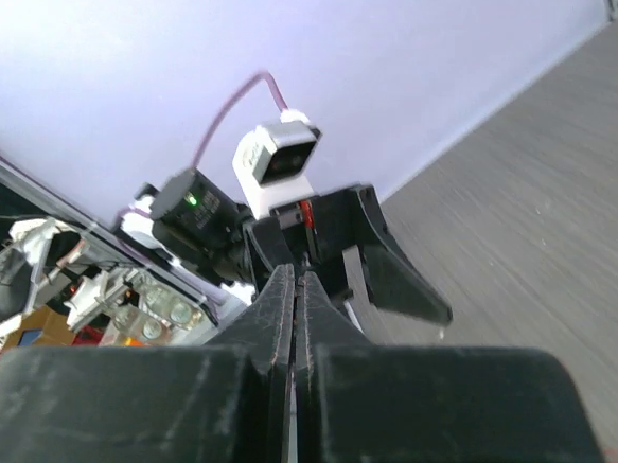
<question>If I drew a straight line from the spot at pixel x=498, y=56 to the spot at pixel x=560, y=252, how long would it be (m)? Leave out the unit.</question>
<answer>0.435</answer>
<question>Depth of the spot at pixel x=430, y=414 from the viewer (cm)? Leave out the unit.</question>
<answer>3.1</answer>
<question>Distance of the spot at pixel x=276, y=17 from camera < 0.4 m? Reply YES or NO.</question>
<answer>NO</answer>
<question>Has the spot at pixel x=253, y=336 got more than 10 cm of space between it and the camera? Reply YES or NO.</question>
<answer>NO</answer>
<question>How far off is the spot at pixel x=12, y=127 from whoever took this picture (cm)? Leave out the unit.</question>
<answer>63.3</answer>
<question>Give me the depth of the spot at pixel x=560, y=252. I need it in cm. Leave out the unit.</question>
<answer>54.2</answer>
